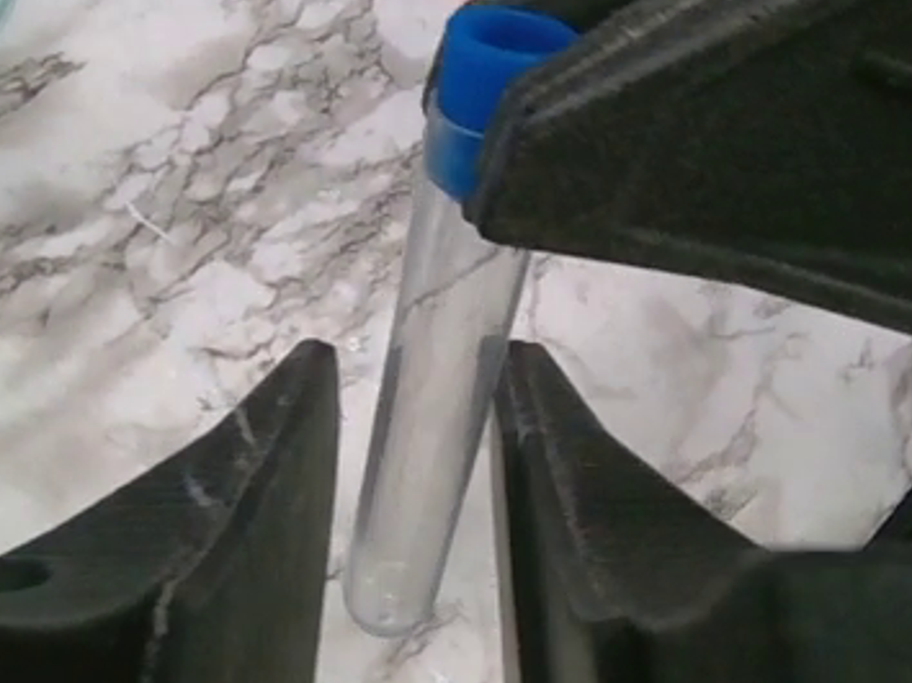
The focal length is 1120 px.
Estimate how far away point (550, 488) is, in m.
0.093
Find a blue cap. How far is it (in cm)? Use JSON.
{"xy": [498, 42], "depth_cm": 10.7}
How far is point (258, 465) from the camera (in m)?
0.098
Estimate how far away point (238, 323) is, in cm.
44.3
